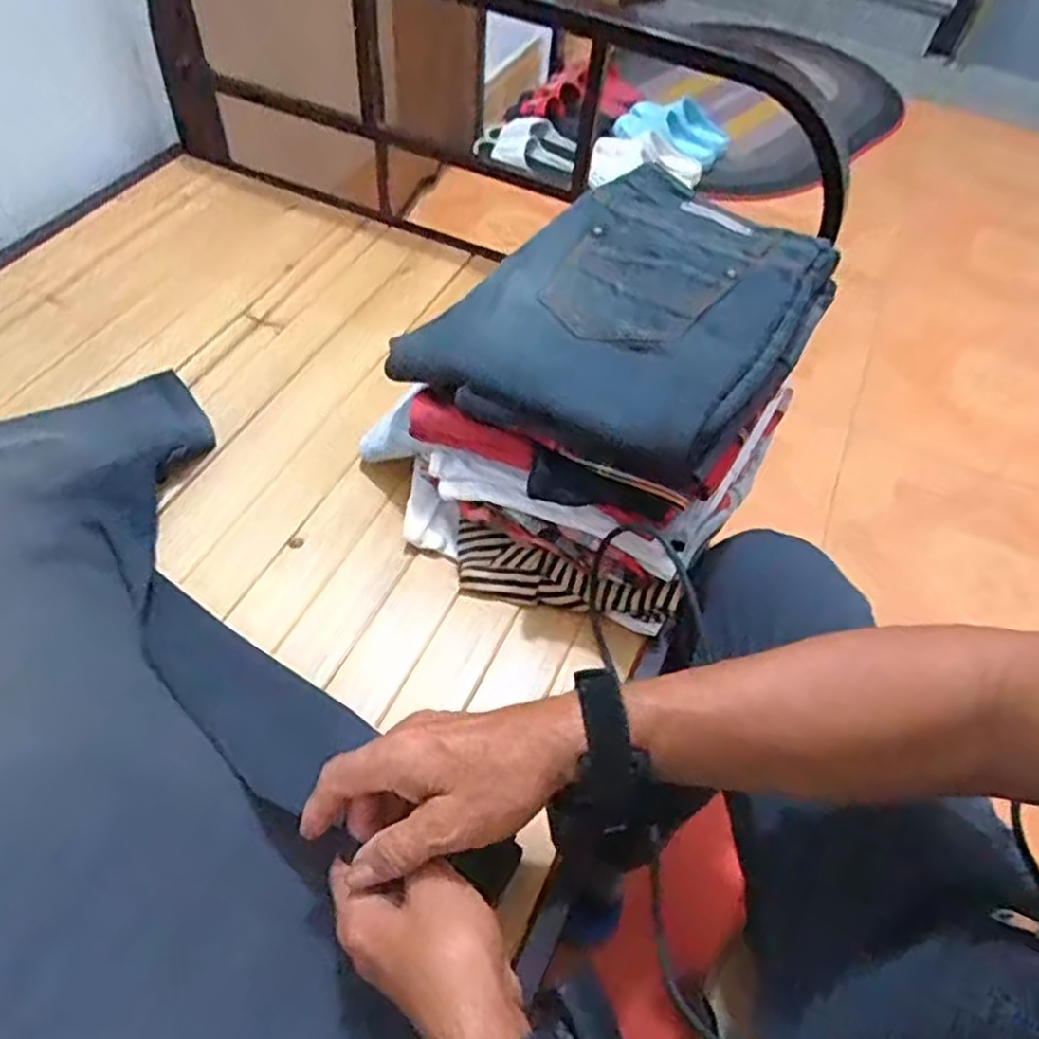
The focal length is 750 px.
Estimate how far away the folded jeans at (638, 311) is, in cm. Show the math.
Endpoints: (392, 338), (703, 479)
Actual size: about 26.7 cm
Size in pixels = sqrt((703 - 392)^2 + (479 - 338)^2) = 341 px
Depth = focal length * actual size / size in pixels = 750 * 26.7 / 341 = 58.7 cm
